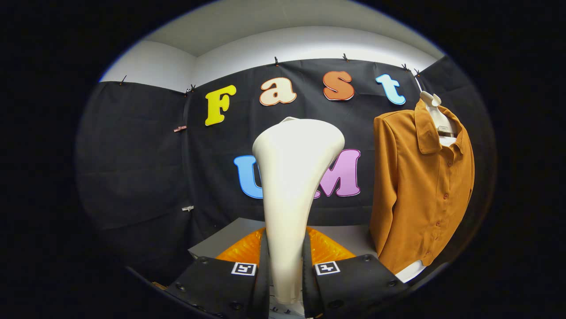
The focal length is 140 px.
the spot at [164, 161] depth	31.9 inches
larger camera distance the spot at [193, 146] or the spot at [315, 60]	the spot at [193, 146]
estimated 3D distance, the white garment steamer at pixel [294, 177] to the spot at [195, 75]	62.4 inches
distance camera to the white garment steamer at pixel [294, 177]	4.8 inches
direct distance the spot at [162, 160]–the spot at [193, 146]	11.4 inches
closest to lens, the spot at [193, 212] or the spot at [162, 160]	the spot at [162, 160]
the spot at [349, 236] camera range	15.2 inches
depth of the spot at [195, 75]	36.7 inches
